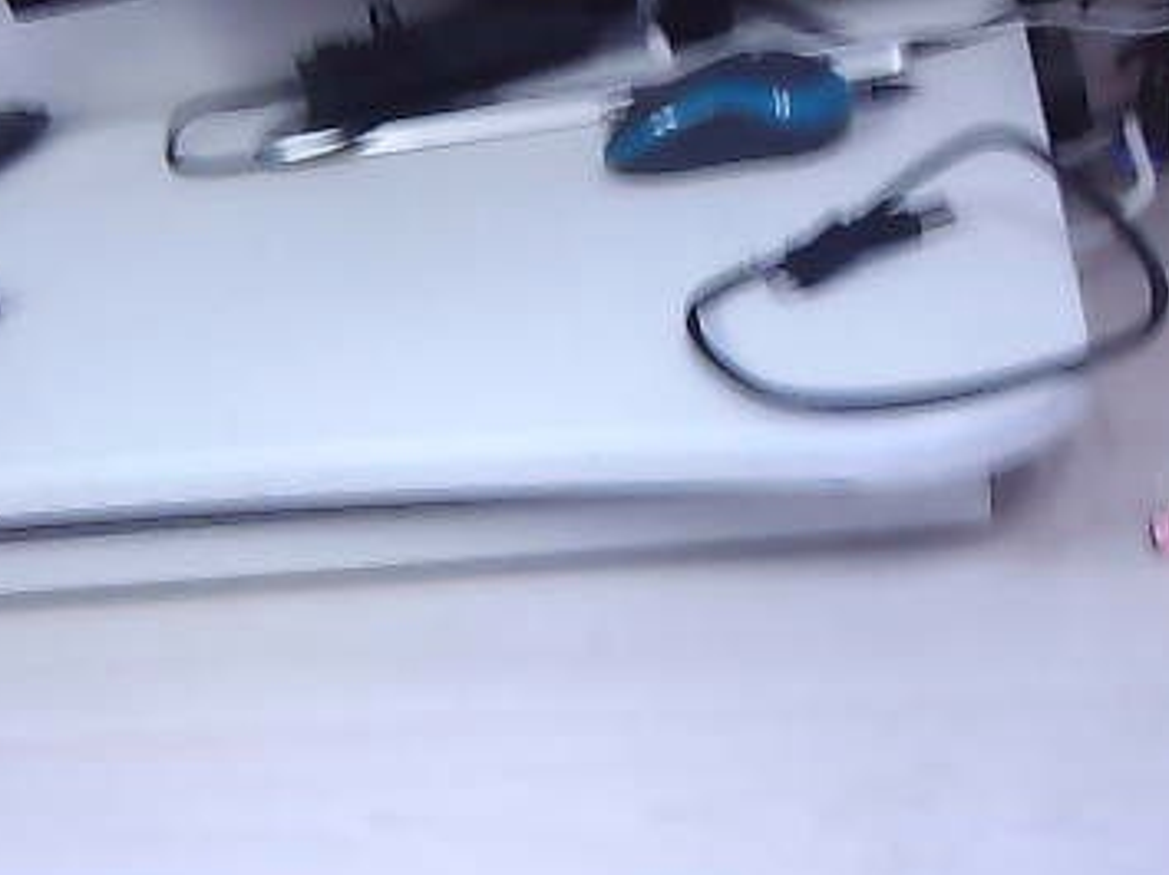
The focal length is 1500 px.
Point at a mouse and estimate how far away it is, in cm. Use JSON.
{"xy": [724, 113], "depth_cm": 55.3}
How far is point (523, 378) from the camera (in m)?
0.45
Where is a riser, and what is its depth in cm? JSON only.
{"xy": [463, 361], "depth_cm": 47.1}
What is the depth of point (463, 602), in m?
0.46
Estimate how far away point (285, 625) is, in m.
0.47
